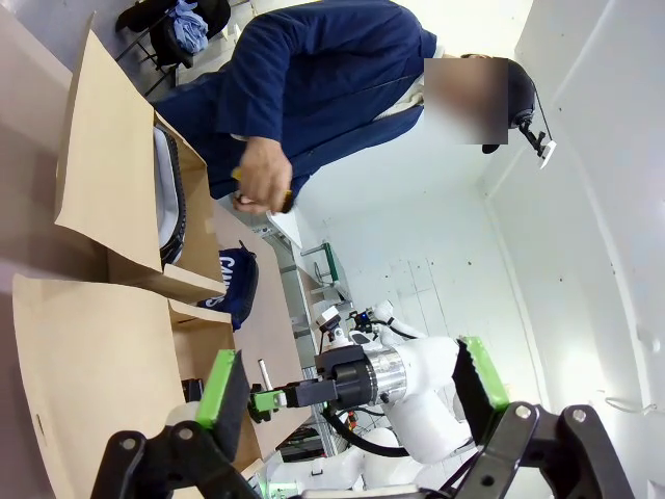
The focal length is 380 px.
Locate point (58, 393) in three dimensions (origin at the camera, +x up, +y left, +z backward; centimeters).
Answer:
(-10.2, 20.1, -21.2)

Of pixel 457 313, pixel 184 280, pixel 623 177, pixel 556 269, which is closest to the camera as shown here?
pixel 184 280

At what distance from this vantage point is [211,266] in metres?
0.583

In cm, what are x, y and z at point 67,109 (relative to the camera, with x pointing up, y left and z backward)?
(13.0, 23.7, -26.0)

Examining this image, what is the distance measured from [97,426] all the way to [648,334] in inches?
95.09

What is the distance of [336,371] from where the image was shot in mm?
504

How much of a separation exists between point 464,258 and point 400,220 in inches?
28.46

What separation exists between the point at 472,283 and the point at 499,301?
31.1 cm

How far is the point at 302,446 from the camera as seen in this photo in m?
2.395

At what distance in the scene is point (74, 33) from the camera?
132.2 cm

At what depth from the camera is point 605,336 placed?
2.015m

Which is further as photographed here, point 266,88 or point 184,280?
point 266,88

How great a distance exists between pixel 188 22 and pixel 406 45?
6.323 feet

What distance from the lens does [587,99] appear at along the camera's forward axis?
1.767 meters

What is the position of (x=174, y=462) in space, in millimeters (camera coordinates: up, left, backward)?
(-54, 41, -82)

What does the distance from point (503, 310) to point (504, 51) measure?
2226 mm

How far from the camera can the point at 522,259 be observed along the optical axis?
3.090 meters

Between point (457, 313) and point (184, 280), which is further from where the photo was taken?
point (457, 313)

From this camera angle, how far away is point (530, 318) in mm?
3090

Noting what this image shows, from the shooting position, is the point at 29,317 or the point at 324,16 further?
the point at 324,16

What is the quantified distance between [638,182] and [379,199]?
8.036 ft

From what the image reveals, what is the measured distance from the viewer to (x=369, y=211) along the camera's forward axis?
12.197ft

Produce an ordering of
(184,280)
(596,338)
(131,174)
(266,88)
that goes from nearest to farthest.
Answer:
(131,174), (184,280), (266,88), (596,338)
